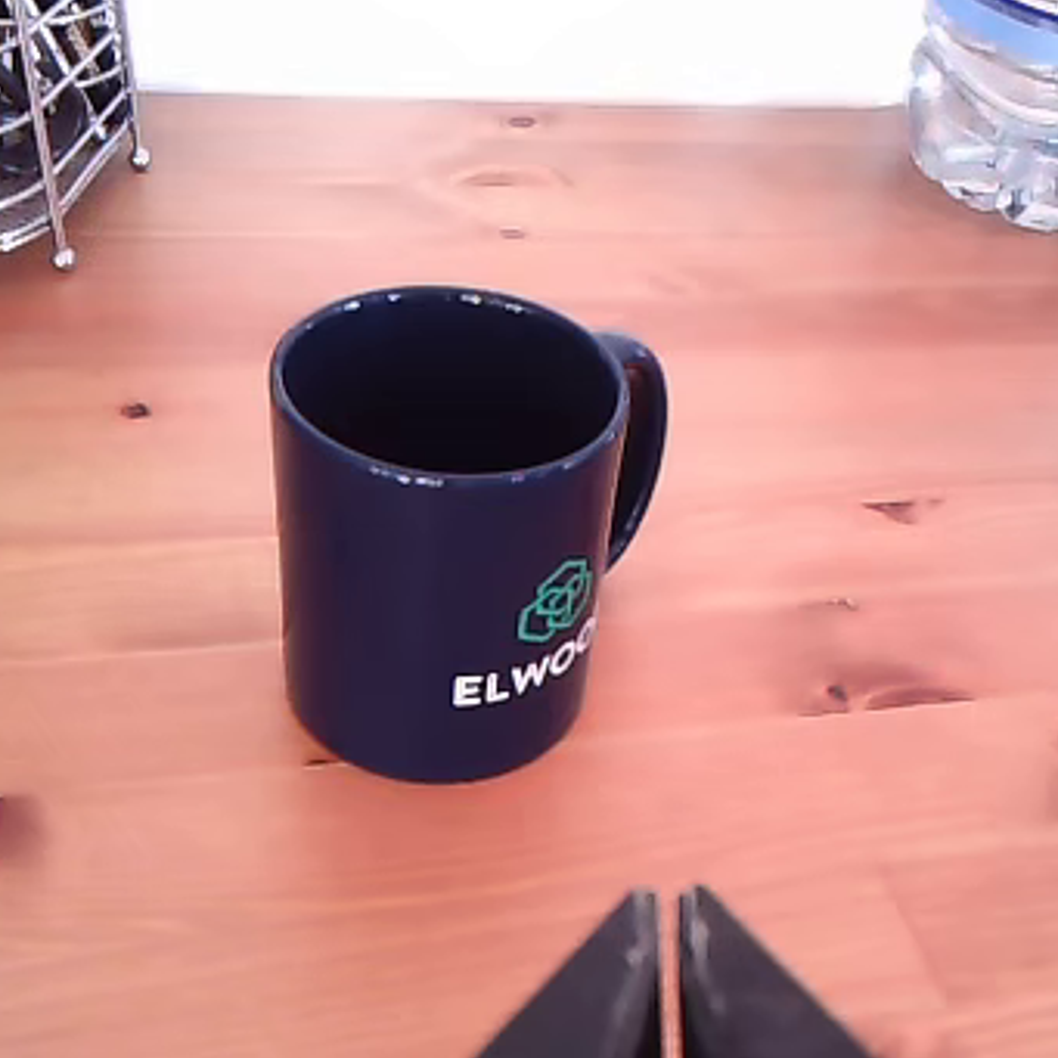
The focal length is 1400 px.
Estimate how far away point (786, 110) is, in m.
0.717
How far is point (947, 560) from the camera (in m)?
0.448
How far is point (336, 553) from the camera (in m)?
0.309
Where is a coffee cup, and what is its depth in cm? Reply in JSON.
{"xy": [457, 532], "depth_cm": 29.6}
